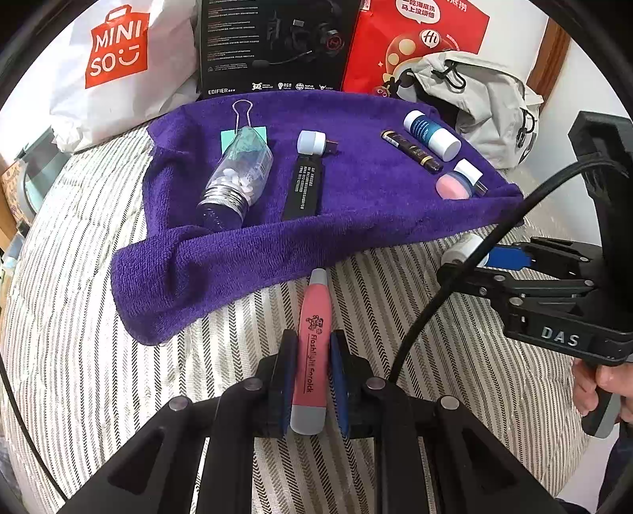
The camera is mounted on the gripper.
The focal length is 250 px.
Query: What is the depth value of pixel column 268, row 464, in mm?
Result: 84 millimeters
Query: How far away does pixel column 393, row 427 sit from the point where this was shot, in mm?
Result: 54 millimeters
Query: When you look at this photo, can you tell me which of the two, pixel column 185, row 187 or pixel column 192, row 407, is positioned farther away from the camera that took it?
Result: Pixel column 185, row 187
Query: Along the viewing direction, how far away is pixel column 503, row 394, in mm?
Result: 113 millimeters
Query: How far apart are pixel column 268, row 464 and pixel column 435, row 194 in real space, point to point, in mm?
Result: 248 millimeters
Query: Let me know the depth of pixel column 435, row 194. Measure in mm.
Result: 211 millimeters
